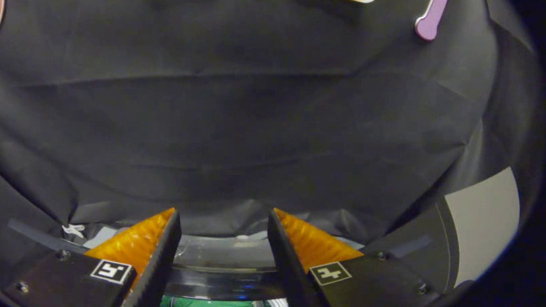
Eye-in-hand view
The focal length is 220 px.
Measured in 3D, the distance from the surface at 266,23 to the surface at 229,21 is 6 cm.
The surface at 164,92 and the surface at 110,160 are 24 cm apart.
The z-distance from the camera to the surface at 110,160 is 39 cm.
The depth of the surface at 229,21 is 25 cm.
